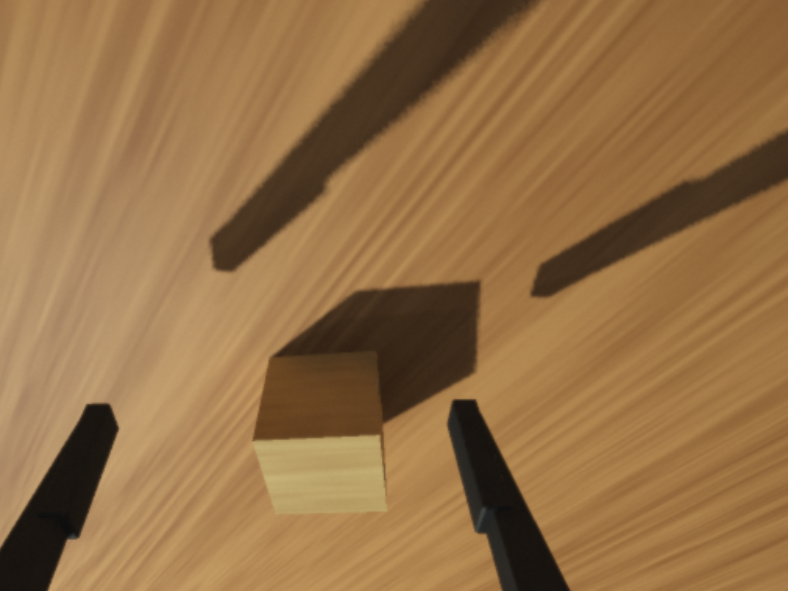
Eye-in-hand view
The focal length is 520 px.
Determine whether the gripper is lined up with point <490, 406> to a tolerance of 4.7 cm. no
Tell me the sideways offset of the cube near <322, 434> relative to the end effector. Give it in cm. right: 1.1 cm
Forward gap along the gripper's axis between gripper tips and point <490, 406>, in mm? 28 mm
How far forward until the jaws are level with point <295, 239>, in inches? 1.4 in
